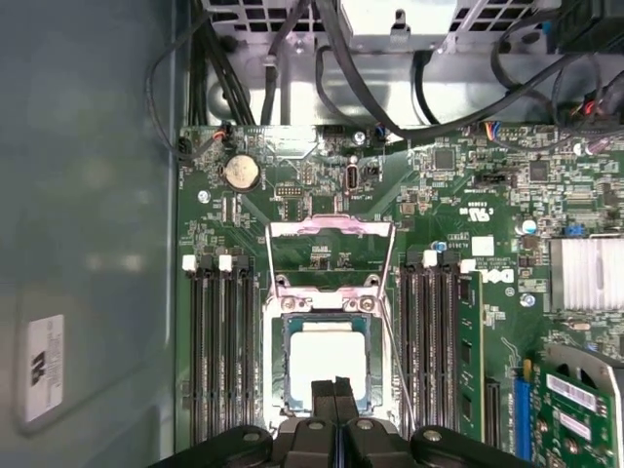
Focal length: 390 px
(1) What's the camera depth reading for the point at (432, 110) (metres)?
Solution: I'd estimate 0.249 m.
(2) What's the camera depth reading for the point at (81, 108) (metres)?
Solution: I'd estimate 0.142 m.
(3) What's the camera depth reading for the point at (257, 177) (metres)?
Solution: I'd estimate 0.233 m.
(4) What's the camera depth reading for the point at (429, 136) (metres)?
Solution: I'd estimate 0.227 m.
